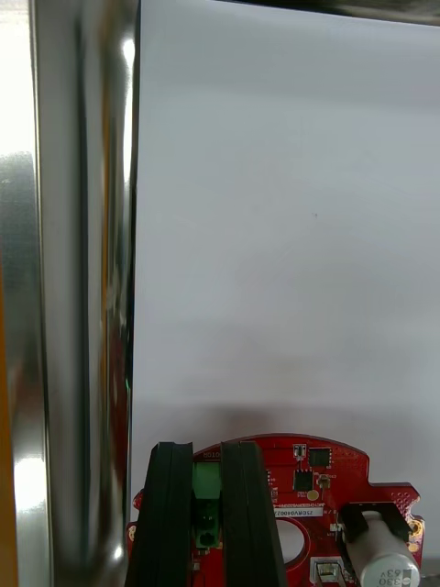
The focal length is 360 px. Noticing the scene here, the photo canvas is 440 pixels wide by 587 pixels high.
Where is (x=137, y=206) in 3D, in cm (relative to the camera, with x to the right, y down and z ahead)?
(-2.4, -2.5, 11.6)

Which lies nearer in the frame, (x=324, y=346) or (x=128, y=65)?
(x=128, y=65)

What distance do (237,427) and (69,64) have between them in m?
0.127

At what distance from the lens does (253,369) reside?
0.130m

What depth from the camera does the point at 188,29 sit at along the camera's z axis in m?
0.106

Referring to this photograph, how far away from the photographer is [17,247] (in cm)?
8.9

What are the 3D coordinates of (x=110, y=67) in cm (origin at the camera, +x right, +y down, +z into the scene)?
(-2.9, -6.3, 10.3)

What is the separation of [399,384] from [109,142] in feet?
0.435

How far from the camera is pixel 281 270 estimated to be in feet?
0.405

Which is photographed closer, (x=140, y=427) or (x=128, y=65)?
(x=128, y=65)

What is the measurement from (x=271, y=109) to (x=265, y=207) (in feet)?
0.099

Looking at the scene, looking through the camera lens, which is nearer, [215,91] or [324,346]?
[215,91]

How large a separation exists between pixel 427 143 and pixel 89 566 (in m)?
0.189

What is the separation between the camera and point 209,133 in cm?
11.3

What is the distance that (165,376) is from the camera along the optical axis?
12.9 cm

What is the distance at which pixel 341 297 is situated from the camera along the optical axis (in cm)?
12.7

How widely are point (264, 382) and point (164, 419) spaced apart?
0.129 ft

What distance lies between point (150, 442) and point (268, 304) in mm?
68

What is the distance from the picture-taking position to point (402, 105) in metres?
0.114

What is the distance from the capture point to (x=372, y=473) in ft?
0.469

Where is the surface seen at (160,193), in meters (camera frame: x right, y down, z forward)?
(-0.016, -0.029, 0.116)
